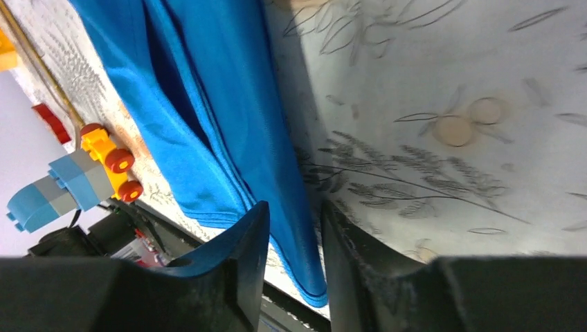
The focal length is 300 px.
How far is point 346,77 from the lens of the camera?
10.4 cm

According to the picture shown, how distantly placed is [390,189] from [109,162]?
1.005 feet

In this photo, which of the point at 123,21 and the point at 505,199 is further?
the point at 123,21

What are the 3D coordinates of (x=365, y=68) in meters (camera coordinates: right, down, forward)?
(0.022, -0.033, 0.097)

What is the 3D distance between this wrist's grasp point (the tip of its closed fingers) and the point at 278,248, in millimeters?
42

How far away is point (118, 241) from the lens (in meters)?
0.506

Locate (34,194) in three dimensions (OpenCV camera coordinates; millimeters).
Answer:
(-263, 25, 298)

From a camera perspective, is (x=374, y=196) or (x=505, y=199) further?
(x=374, y=196)

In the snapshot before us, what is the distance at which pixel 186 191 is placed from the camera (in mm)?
223

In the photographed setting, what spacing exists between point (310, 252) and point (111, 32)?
15.2 centimetres

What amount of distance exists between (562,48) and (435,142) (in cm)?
3.8

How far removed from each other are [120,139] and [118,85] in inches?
6.39

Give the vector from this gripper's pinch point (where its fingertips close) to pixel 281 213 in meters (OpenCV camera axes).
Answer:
(-0.007, 0.004, 0.002)

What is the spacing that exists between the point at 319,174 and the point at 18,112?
30.27 inches

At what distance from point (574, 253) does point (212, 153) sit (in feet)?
0.522

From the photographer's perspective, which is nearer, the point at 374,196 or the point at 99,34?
the point at 374,196

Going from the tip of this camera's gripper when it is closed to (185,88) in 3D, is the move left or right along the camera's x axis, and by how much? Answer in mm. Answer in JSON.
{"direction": "left", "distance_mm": 55}

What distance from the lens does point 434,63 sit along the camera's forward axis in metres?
0.083

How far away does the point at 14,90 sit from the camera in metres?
0.607

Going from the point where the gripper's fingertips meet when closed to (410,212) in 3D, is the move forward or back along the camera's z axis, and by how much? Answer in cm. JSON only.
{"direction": "back", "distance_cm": 3.1}

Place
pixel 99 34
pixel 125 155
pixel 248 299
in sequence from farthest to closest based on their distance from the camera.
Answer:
pixel 125 155
pixel 99 34
pixel 248 299

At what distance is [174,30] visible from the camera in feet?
0.448

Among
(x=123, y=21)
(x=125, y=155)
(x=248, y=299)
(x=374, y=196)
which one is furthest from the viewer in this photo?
(x=125, y=155)

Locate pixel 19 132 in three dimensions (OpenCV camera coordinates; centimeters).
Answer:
(-58.7, -7.9, 62.7)

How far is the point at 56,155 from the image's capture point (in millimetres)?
684

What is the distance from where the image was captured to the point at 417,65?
0.086 metres

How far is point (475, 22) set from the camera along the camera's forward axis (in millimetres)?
72
